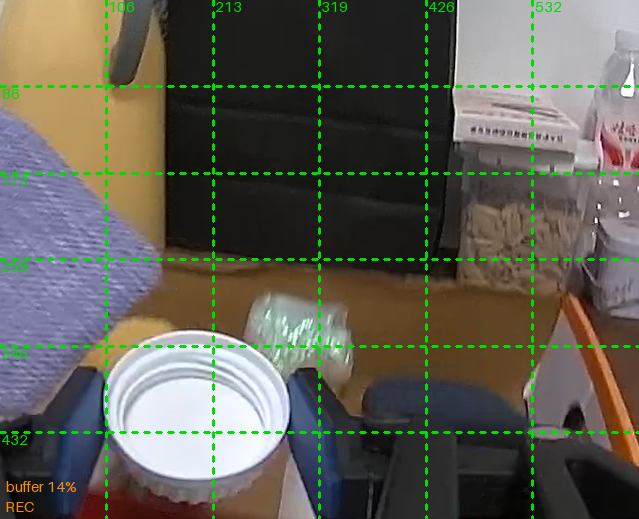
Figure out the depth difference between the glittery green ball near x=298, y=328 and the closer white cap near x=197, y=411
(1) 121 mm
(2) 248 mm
(2)
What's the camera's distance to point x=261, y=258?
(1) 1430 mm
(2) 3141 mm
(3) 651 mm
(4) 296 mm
(3)
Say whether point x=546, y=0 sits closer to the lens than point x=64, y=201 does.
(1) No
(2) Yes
(1)
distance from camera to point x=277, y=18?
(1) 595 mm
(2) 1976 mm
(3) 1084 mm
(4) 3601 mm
(1)
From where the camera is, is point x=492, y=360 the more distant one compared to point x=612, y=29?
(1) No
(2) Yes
(1)
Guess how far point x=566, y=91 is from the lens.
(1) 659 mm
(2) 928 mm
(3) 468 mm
(1)
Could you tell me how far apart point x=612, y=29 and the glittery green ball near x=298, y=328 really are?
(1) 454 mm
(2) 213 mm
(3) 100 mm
(1)
